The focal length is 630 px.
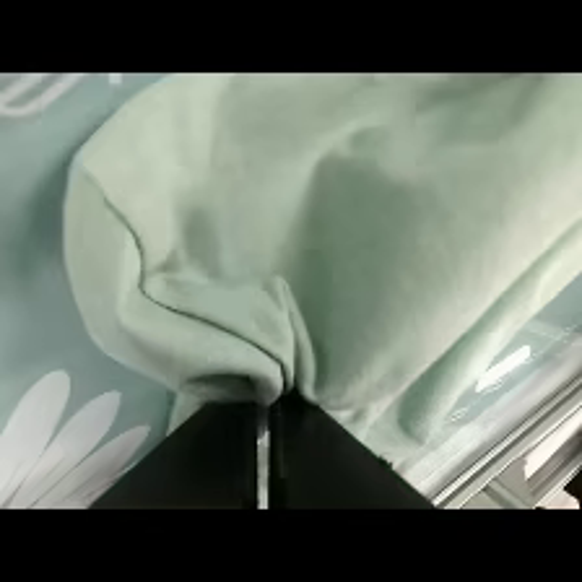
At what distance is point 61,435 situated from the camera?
0.586ft

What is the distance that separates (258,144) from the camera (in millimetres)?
172

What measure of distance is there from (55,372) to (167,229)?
0.049m

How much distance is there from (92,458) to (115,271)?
0.068 metres

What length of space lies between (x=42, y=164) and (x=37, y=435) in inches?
3.06

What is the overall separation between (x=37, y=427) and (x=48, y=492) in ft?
0.088

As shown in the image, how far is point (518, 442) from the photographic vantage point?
0.460 meters

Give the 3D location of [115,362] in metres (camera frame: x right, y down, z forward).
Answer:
(-0.044, 0.017, 0.178)

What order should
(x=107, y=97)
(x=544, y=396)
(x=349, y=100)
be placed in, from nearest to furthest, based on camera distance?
(x=107, y=97), (x=349, y=100), (x=544, y=396)

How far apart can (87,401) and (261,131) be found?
9.1cm

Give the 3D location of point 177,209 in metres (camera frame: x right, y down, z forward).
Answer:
(-0.025, -0.024, 0.165)

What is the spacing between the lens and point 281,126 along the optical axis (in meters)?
0.173

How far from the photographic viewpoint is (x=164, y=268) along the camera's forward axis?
0.549ft

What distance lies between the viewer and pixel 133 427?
0.195 meters

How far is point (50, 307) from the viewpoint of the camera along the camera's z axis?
0.514ft

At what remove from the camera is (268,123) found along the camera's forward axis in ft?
0.559

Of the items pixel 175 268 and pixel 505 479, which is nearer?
pixel 175 268

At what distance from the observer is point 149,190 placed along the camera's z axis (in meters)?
0.156

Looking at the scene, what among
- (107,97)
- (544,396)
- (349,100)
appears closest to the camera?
(107,97)

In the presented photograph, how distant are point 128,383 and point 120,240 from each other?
5.0 cm

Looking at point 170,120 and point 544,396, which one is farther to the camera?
point 544,396

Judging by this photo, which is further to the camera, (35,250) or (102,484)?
(102,484)

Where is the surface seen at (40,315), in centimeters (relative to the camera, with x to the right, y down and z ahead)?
(-5.8, 0.4, 15.6)
